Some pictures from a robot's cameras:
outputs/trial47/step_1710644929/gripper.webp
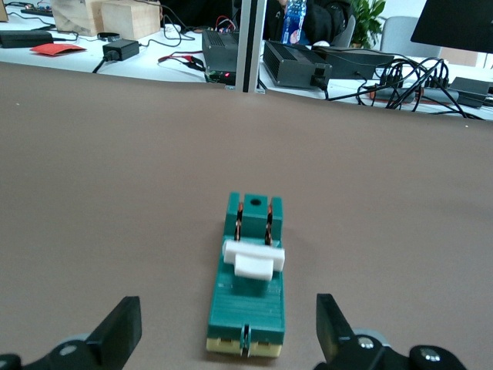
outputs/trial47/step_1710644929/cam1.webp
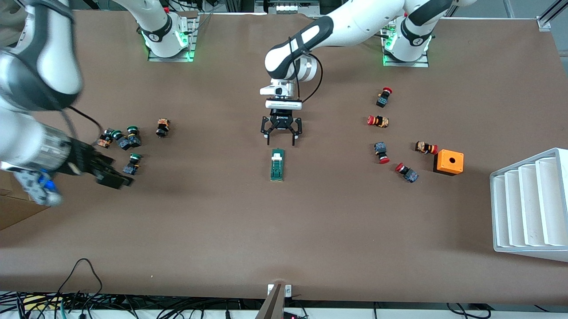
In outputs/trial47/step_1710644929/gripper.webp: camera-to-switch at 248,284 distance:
6.9 inches
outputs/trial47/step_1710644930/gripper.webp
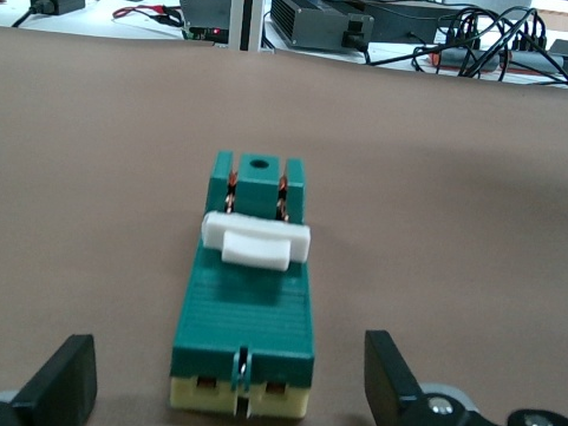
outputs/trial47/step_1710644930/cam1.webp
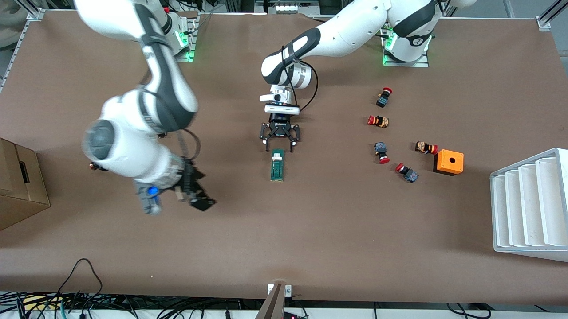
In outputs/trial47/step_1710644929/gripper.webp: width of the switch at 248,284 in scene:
1.6 inches
